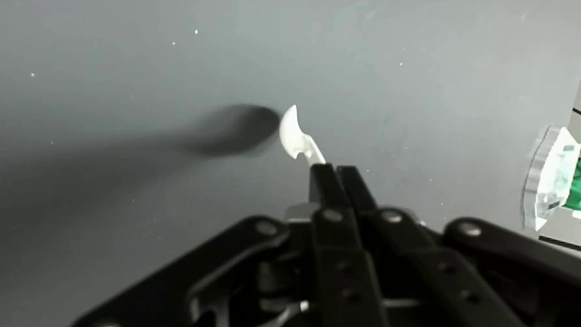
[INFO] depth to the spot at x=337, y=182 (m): 0.154
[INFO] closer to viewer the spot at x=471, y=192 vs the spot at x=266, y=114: spot at x=266, y=114
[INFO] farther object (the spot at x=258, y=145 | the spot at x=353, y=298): spot at x=258, y=145
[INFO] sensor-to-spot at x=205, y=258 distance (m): 0.108
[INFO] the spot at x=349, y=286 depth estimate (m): 0.094
